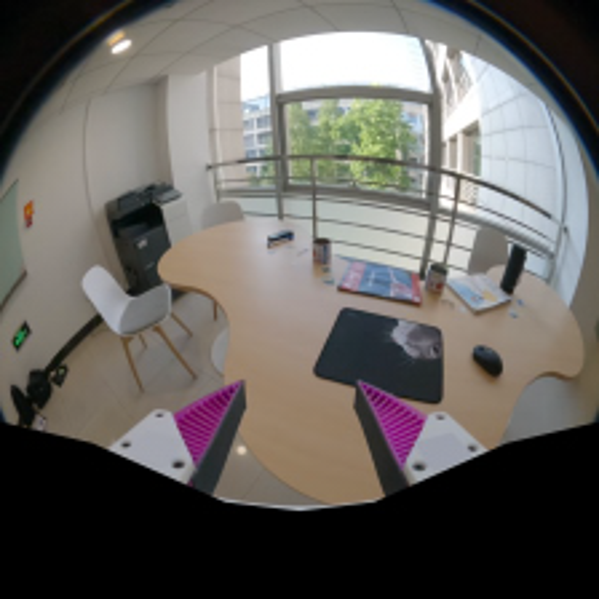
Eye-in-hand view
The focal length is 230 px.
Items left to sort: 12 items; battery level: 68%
Prompt: Are the camera and the black mouse mat seen at (370, 351) more than 1000 millimetres apart? Return a boolean.
Response: False

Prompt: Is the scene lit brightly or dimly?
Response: It is brightly lit, with daylight coming through the windows.

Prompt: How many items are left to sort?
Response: There are 12 items left to sort.

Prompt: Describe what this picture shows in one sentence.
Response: A fisheye view of an office shows a gripper with two magenta-ribbed fingers in front of a curved table holding a mouse, a dark mat and other items, with chairs and large windows around it.

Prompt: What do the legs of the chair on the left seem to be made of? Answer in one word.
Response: Wood

